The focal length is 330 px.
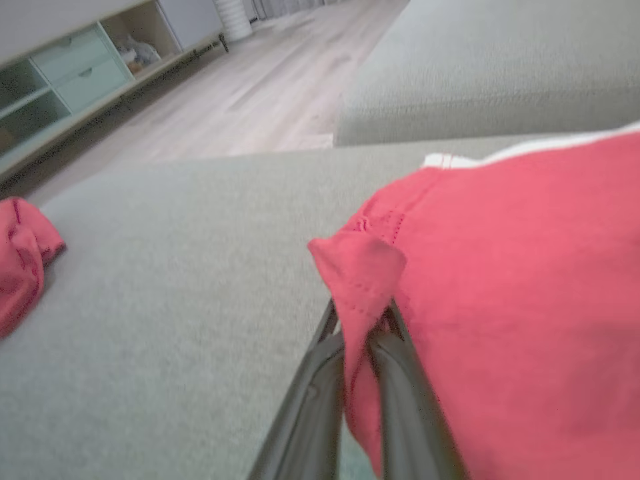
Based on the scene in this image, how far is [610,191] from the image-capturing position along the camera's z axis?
5.30 inches

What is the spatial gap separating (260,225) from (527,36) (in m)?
0.450

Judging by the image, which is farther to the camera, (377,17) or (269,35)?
(269,35)

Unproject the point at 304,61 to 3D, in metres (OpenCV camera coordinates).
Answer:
(-0.083, -1.015, 1.974)

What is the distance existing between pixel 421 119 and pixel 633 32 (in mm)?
279

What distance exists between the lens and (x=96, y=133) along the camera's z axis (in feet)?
7.103

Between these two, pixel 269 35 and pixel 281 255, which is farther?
pixel 269 35

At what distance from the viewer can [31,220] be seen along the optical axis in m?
0.321

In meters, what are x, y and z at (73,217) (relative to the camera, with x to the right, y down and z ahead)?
(-0.259, -0.023, 0.376)

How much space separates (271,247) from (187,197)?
0.467 feet

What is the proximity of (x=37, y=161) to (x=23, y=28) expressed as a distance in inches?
27.89

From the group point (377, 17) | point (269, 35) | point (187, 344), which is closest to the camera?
point (187, 344)

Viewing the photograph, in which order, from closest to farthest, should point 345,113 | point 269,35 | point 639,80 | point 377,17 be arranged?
point 639,80
point 345,113
point 377,17
point 269,35

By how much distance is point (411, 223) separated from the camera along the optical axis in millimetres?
161

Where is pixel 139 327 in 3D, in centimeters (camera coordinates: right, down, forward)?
(-10.9, 5.4, 20.8)

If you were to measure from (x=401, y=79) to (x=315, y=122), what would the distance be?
89.5cm

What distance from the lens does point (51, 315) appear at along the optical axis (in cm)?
25.1

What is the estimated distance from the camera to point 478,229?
147 mm

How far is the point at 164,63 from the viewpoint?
229.2cm

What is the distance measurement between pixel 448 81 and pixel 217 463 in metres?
0.473

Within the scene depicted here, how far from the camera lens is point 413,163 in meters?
0.253

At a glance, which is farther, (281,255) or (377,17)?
(377,17)

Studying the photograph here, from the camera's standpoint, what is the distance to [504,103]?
1.283 feet
